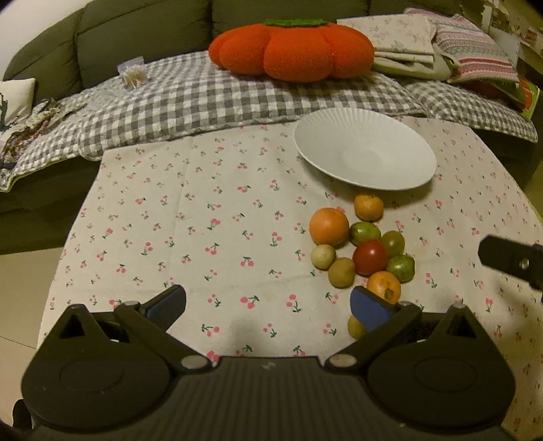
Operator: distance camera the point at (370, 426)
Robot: 3.7 cm.
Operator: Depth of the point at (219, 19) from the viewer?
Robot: 66.5 cm.
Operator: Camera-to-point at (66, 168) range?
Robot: 41.8 cm.
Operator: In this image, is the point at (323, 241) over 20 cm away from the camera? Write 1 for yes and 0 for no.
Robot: 1
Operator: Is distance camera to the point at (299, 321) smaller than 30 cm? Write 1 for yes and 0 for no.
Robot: 1
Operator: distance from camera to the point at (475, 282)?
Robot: 21.7 cm.
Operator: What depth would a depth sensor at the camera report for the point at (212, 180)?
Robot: 34.4 cm.
